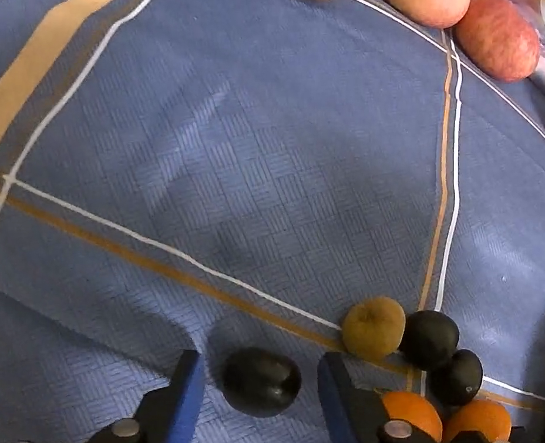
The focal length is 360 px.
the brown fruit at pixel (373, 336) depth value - 13 centimeters
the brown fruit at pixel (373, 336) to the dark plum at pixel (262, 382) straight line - 5 centimeters
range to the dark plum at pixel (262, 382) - 11 centimeters
